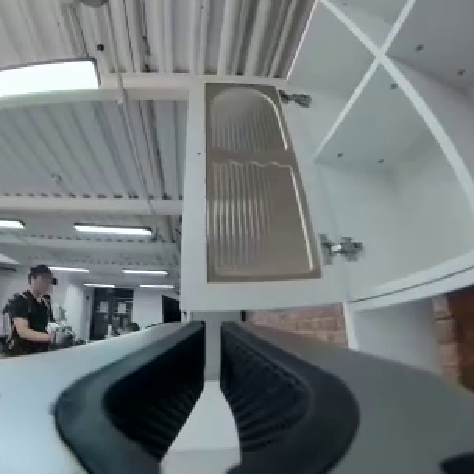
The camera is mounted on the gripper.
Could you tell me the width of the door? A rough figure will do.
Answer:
Roughly 296mm.
